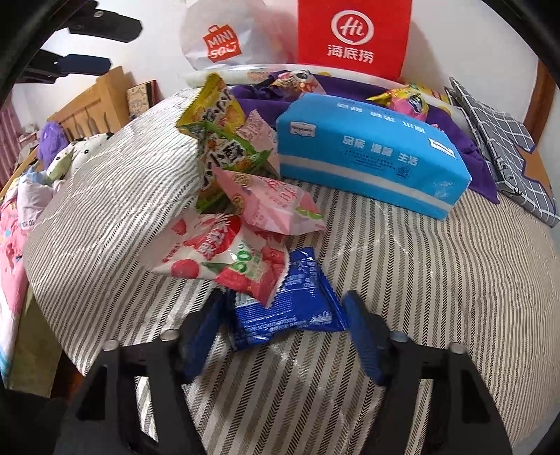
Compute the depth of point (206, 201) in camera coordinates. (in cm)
14.8 cm
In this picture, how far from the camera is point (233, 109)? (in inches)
6.8 in
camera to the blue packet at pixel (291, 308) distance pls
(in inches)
4.0 in
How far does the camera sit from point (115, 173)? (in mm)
206 mm
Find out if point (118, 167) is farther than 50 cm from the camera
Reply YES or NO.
NO
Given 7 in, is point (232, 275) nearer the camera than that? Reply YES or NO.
YES
